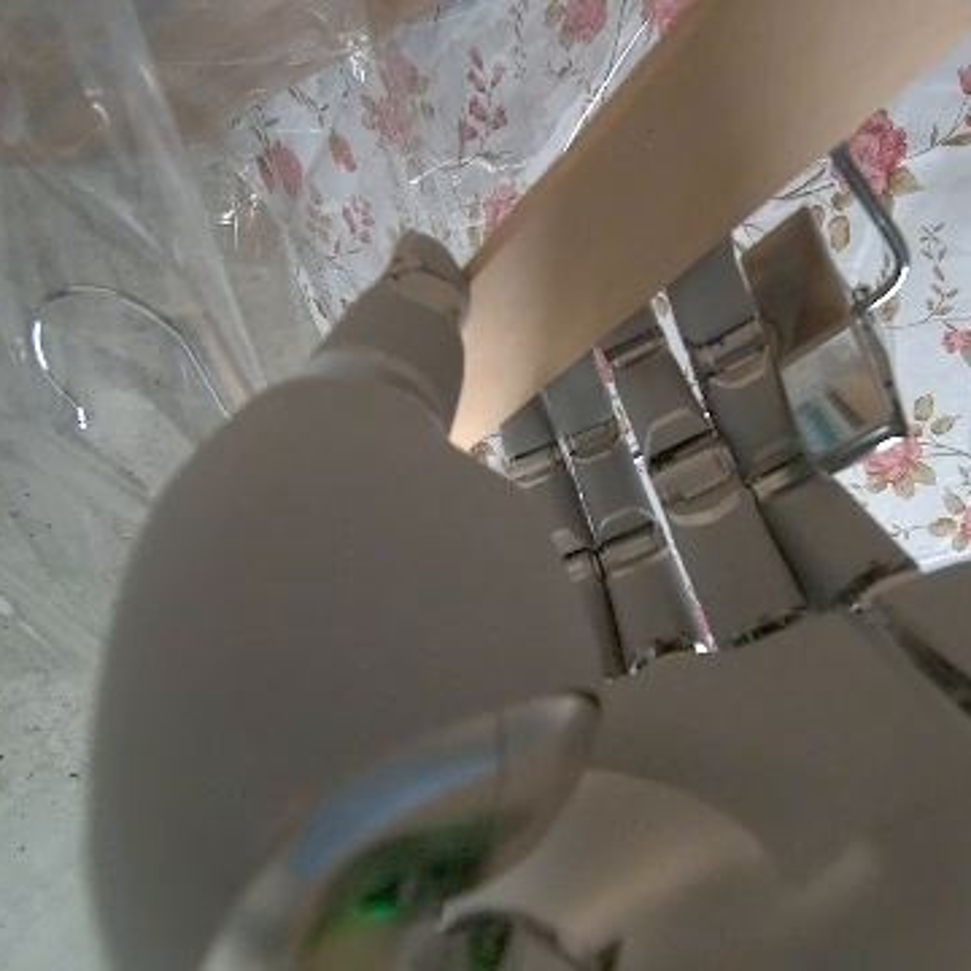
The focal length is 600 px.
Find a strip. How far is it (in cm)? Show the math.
Location: (699, 136)
Edge pixels: (612, 94), (727, 234)
Size in pixels = √((727 - 612)² + (234 - 94)²) = 181 px
Actual size ≈ 3.1 cm
Depth = focal length · actual size / size in pixels = 600 · 3.1 / 181 = 10.3 cm
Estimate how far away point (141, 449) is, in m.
0.928
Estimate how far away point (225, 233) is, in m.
0.956
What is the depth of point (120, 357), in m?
0.893
